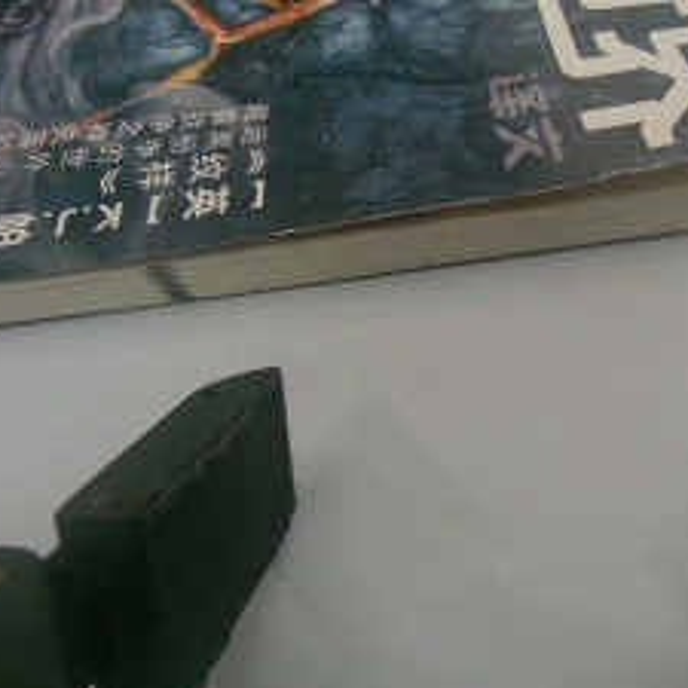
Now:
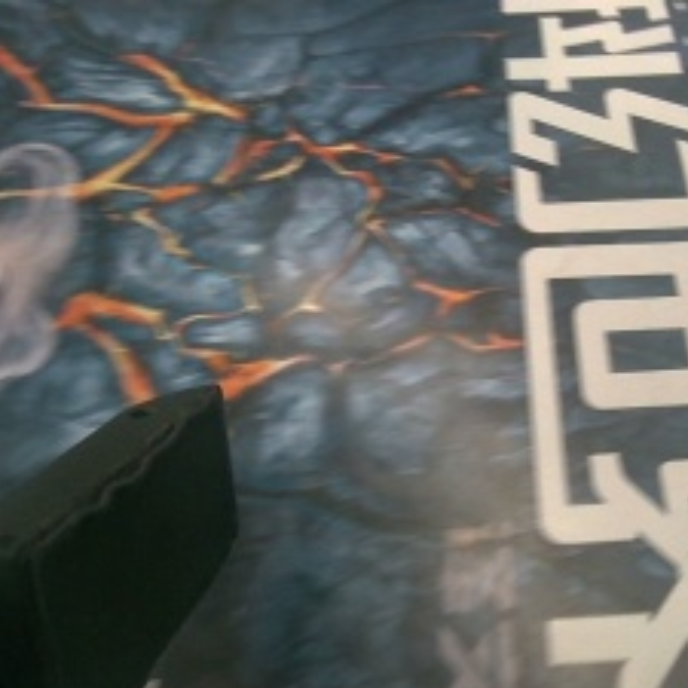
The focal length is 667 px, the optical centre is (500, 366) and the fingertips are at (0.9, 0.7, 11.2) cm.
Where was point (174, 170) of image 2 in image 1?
out of view
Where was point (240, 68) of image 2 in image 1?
out of view
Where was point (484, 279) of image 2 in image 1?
out of view
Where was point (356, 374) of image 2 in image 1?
[393, 4]
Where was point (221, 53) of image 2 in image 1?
out of view
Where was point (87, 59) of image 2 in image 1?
out of view
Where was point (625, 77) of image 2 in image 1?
out of view
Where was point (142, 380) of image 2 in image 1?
[210, 18]
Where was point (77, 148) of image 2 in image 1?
out of view
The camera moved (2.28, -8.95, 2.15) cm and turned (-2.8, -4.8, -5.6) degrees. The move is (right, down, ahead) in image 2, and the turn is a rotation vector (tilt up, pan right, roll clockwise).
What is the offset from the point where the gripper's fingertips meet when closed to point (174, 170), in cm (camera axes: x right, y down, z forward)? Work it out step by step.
Same point in image 1: out of view, so can't triangulate
Depth by eye ≈ 14.4 cm
Right of the camera = (x - centre x) · depth / focal length = (174 - 500) · 14.4 / 667 = -7.0 cm
Down from the camera = (y - centre y) · depth / focal length = (170 - 366) · 14.4 / 667 = -4.2 cm
Offset = (right, down, depth) - fingertips = (-7.0, -4.2, 14.4) - (0.9, 0.7, 11.2) = (-7.9, -4.9, 3.2) cm
Would closing now pinch that exact spot? no
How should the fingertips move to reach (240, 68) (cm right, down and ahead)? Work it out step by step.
Same point in image 1: out of view, so can't triangulate
Depth by eye ≈ 15.8 cm
Right of the camera = (x - centre x) · depth / focal length = (240 - 500) · 15.8 / 667 = -6.2 cm
Down from the camera = (y - centre y) · depth / focal length = (68 - 366) · 15.8 / 667 = -7.1 cm
Offset = (right, down, depth) - fingertips = (-6.2, -7.1, 15.8) - (0.9, 0.7, 11.2) = (-7.1, -7.8, 4.6) cm
Would closing now pinch that exact spot? no
